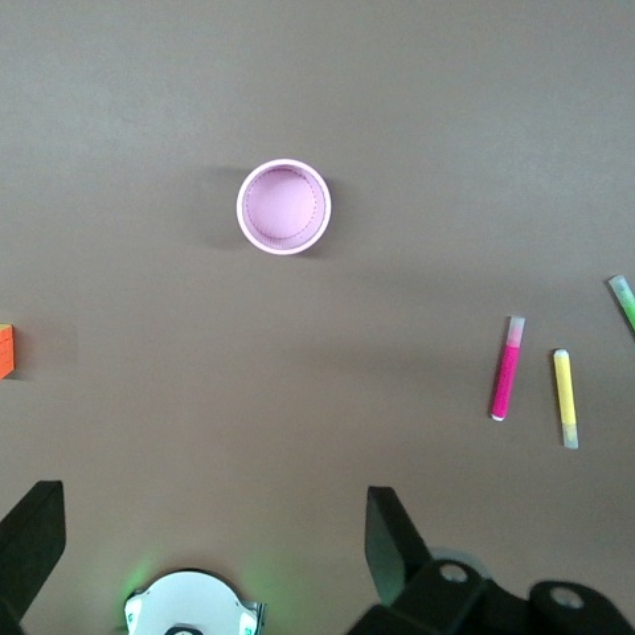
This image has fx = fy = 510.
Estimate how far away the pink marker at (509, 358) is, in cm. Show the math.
Physical size ≈ 13.1 cm
Edges: (498, 420), (517, 316)
Size in the image = √((517 - 498)² + (420 - 316)²) = 106 px
Depth = focal length · physical size / size in the image = 510 · 13.1 / 106 = 63.0 cm
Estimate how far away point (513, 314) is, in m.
0.61
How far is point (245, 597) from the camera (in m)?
0.72
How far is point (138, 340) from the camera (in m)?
0.63
